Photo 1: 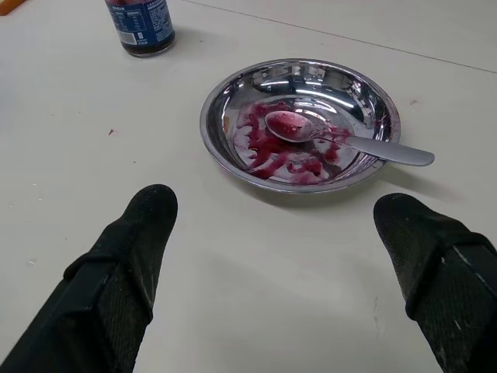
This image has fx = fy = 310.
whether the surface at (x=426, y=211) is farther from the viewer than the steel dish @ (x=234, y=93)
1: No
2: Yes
1: No

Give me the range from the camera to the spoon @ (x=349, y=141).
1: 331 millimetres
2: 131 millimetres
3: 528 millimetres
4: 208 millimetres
4: 208 millimetres

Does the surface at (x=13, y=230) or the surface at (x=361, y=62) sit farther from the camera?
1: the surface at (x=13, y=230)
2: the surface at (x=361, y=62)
2: the surface at (x=361, y=62)

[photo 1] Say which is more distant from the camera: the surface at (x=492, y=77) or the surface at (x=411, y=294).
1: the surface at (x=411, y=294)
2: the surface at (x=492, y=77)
2: the surface at (x=492, y=77)

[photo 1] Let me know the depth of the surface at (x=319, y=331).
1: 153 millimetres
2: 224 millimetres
1: 153 millimetres

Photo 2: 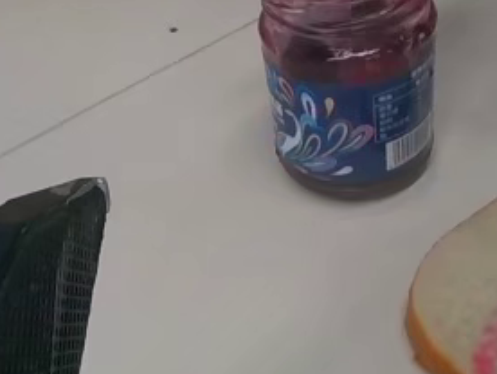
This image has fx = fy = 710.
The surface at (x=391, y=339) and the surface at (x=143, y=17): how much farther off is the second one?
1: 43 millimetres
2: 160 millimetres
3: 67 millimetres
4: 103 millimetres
2: 160 millimetres

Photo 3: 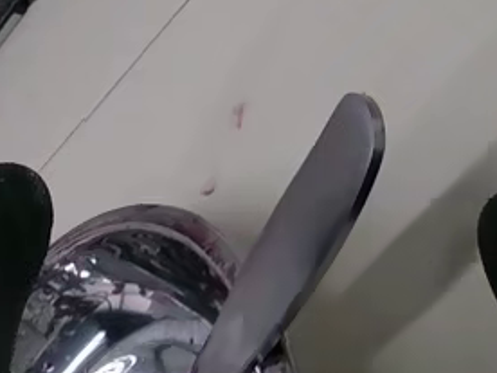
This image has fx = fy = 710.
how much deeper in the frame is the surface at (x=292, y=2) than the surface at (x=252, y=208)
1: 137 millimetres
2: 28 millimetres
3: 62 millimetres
2: 28 millimetres

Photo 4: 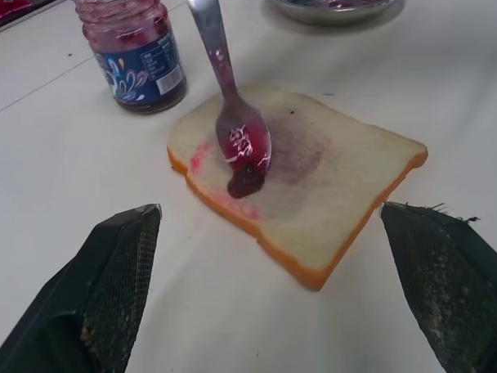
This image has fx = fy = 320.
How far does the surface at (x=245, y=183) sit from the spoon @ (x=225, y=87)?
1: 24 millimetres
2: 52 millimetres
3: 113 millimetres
2: 52 millimetres

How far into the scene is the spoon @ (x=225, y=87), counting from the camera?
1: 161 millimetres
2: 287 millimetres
1: 161 millimetres

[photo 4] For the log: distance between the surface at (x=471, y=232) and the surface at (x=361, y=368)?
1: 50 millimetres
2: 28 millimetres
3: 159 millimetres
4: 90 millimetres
4: 90 millimetres

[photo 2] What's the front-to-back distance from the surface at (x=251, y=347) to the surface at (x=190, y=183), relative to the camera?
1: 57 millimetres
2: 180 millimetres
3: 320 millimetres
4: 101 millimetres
1: 57 millimetres

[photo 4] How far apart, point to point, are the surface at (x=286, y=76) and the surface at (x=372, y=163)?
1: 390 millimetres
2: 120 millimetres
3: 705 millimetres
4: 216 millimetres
2: 120 millimetres

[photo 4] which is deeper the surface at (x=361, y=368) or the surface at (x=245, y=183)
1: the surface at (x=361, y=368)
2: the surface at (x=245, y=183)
2: the surface at (x=245, y=183)

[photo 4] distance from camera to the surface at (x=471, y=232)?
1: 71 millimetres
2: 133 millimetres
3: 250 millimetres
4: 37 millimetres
1: 71 millimetres

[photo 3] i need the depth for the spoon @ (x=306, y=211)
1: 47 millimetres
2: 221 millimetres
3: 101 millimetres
3: 101 millimetres

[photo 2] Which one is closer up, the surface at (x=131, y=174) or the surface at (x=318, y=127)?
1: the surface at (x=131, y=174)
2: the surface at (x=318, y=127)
2: the surface at (x=318, y=127)

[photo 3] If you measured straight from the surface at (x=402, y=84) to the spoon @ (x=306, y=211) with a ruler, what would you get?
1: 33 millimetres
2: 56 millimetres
2: 56 millimetres

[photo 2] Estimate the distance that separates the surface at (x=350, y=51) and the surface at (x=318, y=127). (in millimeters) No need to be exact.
30 millimetres.

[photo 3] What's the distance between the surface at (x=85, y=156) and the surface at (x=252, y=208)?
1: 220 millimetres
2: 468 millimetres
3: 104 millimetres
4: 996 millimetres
3: 104 millimetres

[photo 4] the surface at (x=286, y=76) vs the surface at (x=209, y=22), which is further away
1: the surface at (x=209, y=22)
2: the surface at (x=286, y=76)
2: the surface at (x=286, y=76)

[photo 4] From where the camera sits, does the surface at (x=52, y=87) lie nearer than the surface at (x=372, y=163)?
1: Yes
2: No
2: No

